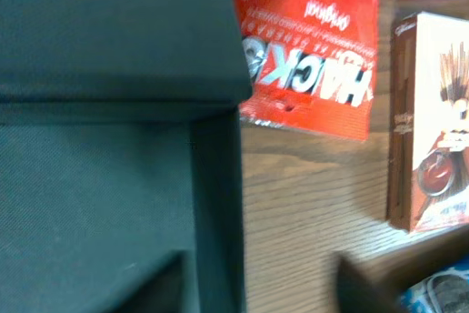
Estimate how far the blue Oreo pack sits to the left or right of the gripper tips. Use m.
Something like 0.144 metres to the right.

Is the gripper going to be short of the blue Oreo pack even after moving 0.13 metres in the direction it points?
no

